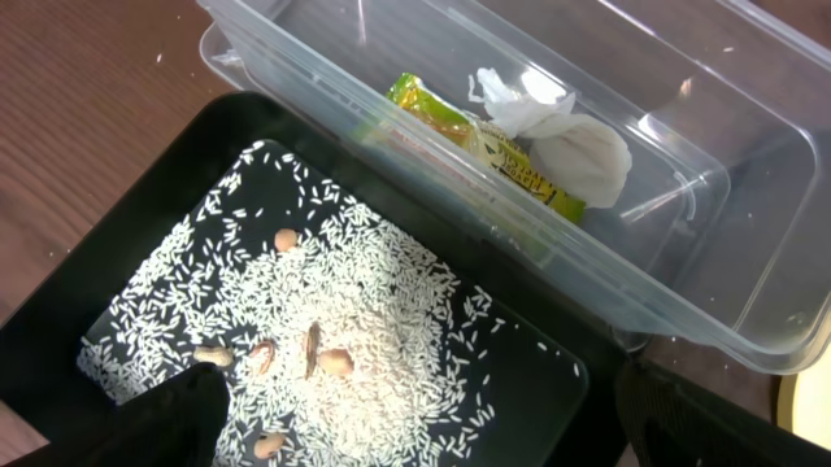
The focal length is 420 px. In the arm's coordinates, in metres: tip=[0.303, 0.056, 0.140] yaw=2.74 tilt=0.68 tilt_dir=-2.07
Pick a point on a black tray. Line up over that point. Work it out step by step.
Black tray: at (47, 391)
Spot straight below the gripper: (395, 351)
Error right in the image ≈ -0.175 m
Error up in the image ≈ -0.021 m
Image right, in the arm's axes = (cos(yaw), sin(yaw)) = (cos(2.74), sin(2.74)) = (-0.920, 0.391)
Image up, in the arm's axes = (-sin(yaw), cos(yaw)) = (-0.391, -0.920)
Move = error right × image right + error up × image up = -0.175 × (-0.920, 0.391) + (-0.021) × (-0.391, -0.920) = (0.169, -0.049) m
New position = tip + move = (0.303, 0.056) + (0.169, -0.049) = (0.472, 0.007) m
Distance to move = √(0.169² + (-0.049)²) = 0.176 m
Lined up already (within 0.02 m)? 0.176 ≥ 0.02, so no
